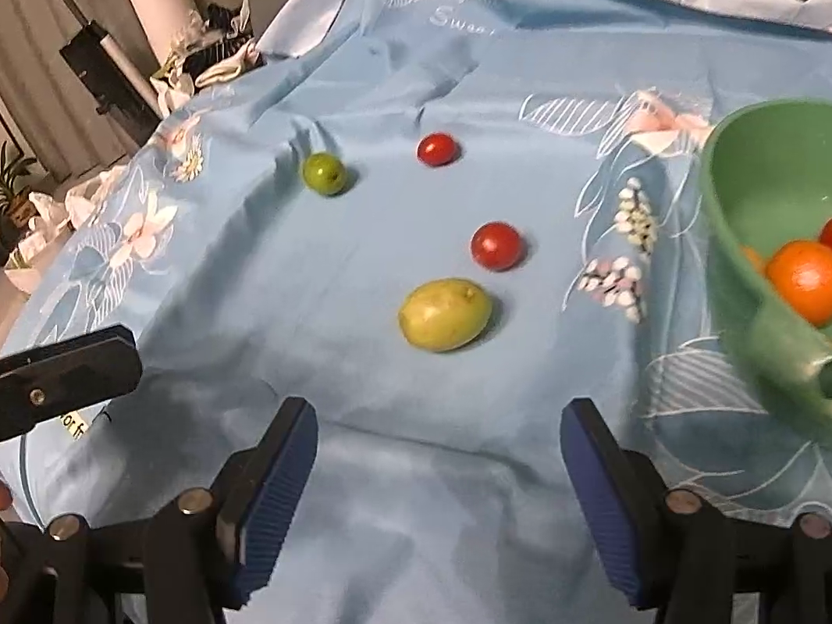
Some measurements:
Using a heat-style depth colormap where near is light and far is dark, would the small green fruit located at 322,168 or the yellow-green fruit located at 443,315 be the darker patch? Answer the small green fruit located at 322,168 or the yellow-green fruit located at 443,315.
the small green fruit
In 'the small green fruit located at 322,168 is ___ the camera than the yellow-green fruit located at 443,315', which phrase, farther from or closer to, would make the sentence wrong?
closer to
